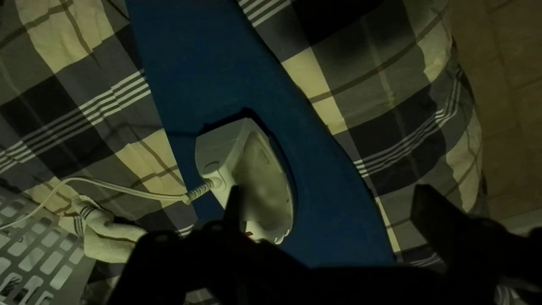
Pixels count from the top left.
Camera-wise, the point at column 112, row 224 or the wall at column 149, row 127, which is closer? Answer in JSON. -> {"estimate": null}
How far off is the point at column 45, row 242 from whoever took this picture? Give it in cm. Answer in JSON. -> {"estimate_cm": 65.7}
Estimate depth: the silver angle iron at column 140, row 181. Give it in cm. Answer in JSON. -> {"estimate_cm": null}
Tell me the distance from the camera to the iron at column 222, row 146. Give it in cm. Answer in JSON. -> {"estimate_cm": 41.6}
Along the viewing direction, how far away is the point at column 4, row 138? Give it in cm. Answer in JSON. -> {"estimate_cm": 57.4}
